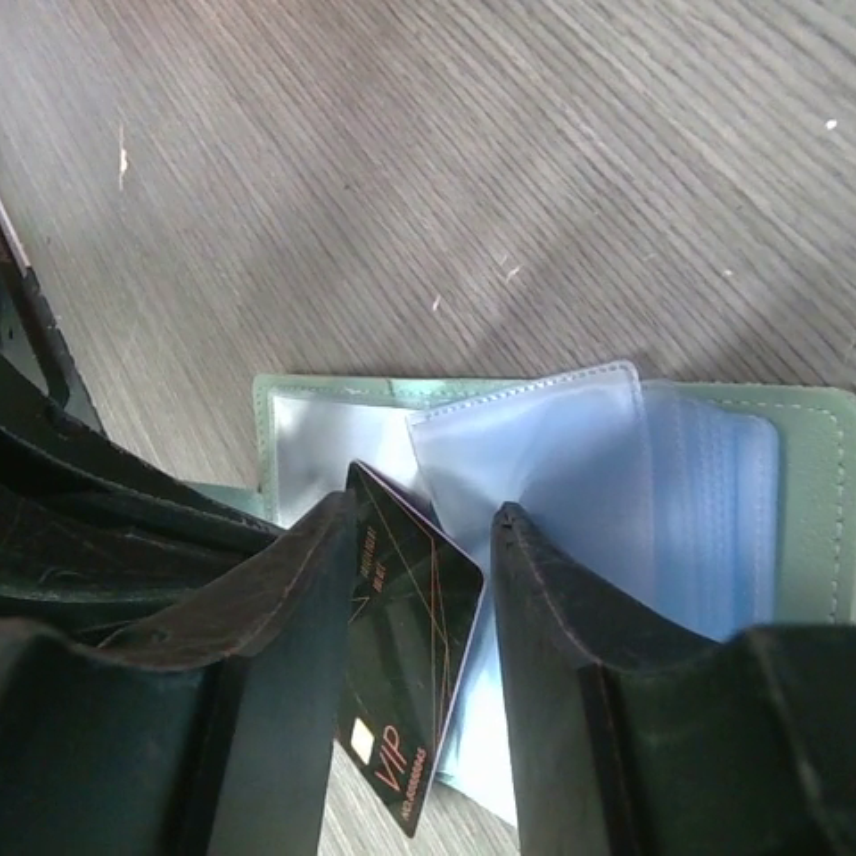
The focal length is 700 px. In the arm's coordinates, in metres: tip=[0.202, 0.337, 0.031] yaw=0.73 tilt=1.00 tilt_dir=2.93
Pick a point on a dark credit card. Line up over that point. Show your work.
Dark credit card: pixel (418, 592)
Where the gripper would land: (457, 502)
Gap right in the image ≈ -0.011 m
Gap up in the image ≈ -0.024 m
Image right, in the arm's axes = (cos(yaw), sin(yaw)) = (cos(0.73), sin(0.73)) = (0.745, 0.667)
Image up, in the arm's axes = (-sin(yaw), cos(yaw)) = (-0.667, 0.745)
Move = gap right × image right + gap up × image up = -0.011 × (0.745, 0.667) + (-0.024) × (-0.667, 0.745) = (0.008, -0.025) m
Target = tip + move = (0.202, 0.337) + (0.008, -0.025) = (0.210, 0.312) m
Length of the move = √(0.008² + (-0.025)²) = 0.026 m
Lined up to begin with (within 0.02 m)? 0.026 ≥ 0.02, so no
